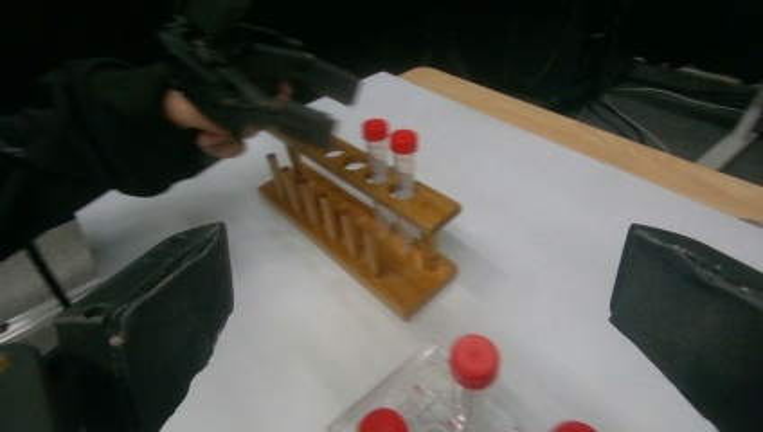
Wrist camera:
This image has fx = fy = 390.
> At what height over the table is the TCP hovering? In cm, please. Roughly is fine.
20cm.
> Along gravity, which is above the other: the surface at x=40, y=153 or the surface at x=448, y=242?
The surface at x=40, y=153.
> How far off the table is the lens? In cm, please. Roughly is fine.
29cm.
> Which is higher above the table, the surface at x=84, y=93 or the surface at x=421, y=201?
The surface at x=84, y=93.
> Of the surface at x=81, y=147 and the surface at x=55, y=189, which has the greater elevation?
The surface at x=81, y=147.
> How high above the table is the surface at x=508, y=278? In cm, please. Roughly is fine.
0cm.
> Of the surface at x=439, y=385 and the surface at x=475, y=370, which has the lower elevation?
The surface at x=439, y=385.
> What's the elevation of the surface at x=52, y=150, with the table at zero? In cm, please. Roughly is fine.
14cm.
